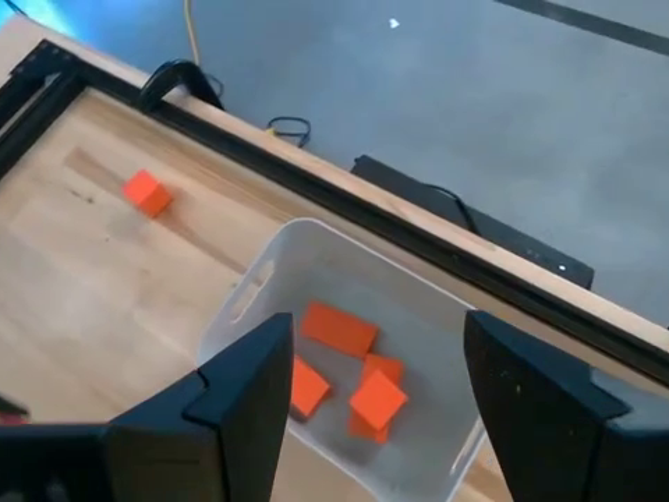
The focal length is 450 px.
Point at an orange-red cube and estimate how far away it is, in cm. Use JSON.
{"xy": [145, 193], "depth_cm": 43.9}
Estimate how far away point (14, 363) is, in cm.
41.8
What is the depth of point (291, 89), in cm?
163.1
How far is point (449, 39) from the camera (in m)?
1.622
